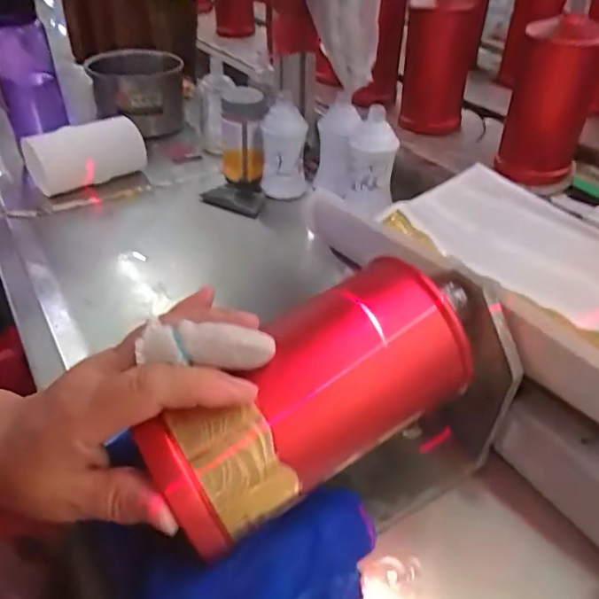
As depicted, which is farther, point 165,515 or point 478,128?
point 478,128

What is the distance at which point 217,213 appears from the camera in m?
0.638

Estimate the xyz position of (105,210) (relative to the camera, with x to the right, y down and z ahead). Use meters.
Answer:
(-0.238, -0.109, 0.641)

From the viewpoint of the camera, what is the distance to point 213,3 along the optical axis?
1.277 metres

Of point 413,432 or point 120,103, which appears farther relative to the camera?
point 120,103

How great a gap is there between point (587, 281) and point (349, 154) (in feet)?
0.966

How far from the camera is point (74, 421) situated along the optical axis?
0.729ft

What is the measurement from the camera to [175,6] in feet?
3.076

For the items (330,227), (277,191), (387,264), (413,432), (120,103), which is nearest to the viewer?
(387,264)

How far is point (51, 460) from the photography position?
0.228 meters

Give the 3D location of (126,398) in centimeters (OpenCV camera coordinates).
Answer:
(-7.4, 4.2, 22.4)

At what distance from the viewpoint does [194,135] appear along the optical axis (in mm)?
838

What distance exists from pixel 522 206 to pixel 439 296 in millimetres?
295

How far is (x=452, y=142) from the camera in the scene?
0.743 meters

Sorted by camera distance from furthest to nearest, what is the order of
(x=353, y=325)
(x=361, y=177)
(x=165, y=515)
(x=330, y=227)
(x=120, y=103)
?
(x=120, y=103)
(x=361, y=177)
(x=330, y=227)
(x=353, y=325)
(x=165, y=515)

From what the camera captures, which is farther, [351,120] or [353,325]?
[351,120]

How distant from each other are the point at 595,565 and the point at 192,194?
1.811ft

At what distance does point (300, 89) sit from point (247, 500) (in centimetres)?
63.1

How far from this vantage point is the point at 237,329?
0.242 m

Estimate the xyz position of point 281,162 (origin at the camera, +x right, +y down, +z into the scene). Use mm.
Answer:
(-22, -165, 632)

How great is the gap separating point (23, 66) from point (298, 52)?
0.339 m

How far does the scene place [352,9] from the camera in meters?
0.515

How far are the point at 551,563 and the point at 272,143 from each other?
1.627ft
